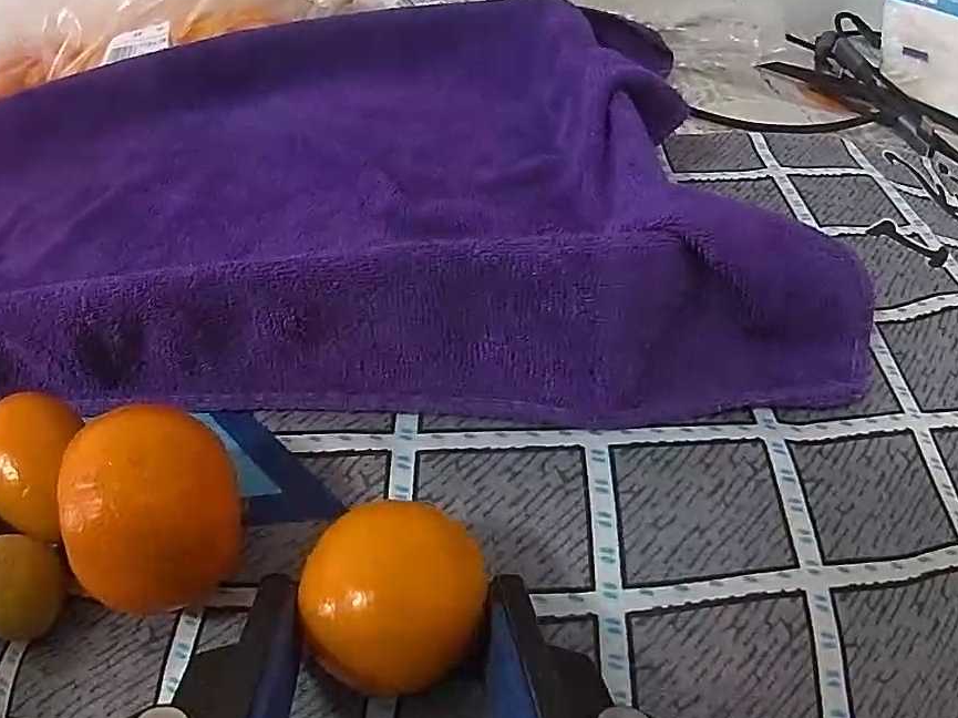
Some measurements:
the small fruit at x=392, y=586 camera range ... 10 cm
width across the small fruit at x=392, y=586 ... 3 cm
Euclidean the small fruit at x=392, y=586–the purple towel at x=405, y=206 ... 14 cm
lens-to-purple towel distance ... 21 cm
